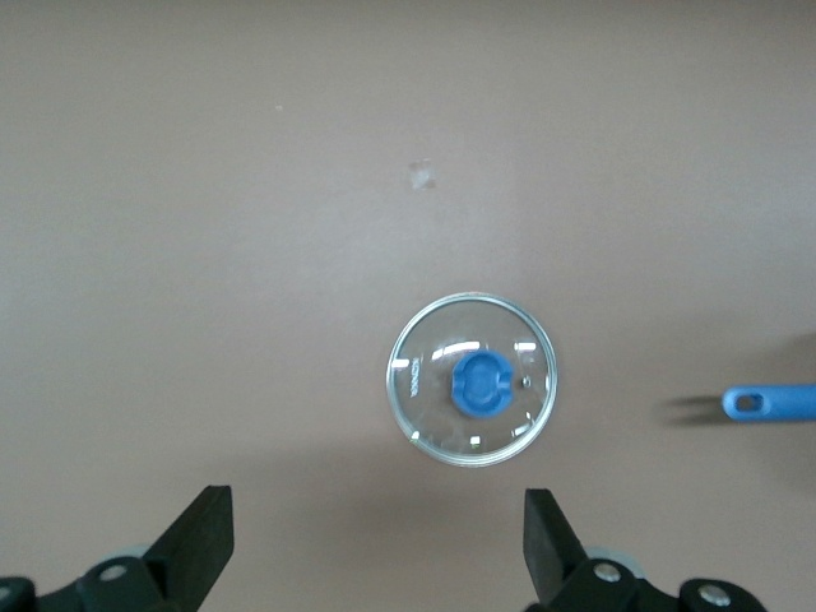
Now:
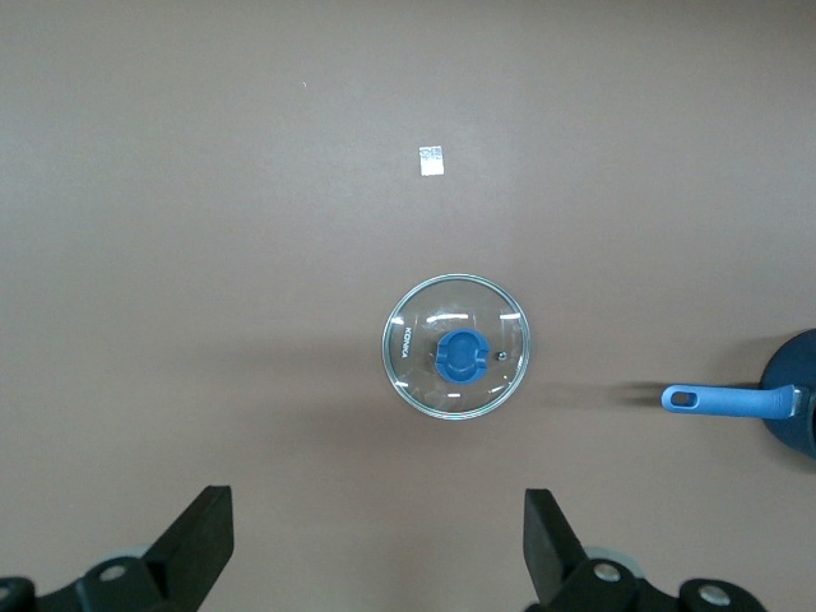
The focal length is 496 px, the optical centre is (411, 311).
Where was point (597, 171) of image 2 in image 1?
[600, 170]
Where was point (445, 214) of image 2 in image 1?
[443, 230]
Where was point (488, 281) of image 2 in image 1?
[500, 298]
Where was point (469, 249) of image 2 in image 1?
[474, 265]
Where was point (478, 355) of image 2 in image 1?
[501, 379]
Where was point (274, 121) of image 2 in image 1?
[248, 149]
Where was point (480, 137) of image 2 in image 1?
[471, 145]
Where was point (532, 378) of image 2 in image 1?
[563, 404]
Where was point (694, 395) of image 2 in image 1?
[760, 398]
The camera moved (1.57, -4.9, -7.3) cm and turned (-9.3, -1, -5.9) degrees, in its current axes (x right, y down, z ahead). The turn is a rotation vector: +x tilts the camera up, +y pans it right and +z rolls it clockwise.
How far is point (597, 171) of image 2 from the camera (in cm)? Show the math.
Same point in image 1: (600, 170)
Lens distortion: small
Without the rotation = (600, 170) rotated by (9.3, 1, 5.9) degrees = (640, 99)
Disparity in y = 99 − 171 = -72 px
Pixels from centre = 99 − 311 = -212 px
Depth = (focal length × move down − pixels from centre × move ahead) ÷ disparity = (496 × (-4.9) − (-212) × (-7.3)) ÷ (-72) = (-2430.4 − 1547.6) ÷ (-72) = -3978 ÷ (-72) = 55.2 cm
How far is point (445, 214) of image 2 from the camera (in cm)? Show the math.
Same point in image 1: (443, 230)
Lens distortion: small
Without the rotation = (443, 230) rotated by (9.3, 1, 5.9) degrees = (466, 149)
Disparity in y = 149 − 214 = -65 px
Pixels from centre = 149 − 311 = -162 px
Depth = (focal length × move down − pixels from centre × move ahead) ÷ disparity = (496 × (-4.9) − (-162) × (-7.3)) ÷ (-65) = (-2430.4 − 1182.6) ÷ (-65) = -3613 ÷ (-65) = 55.6 cm
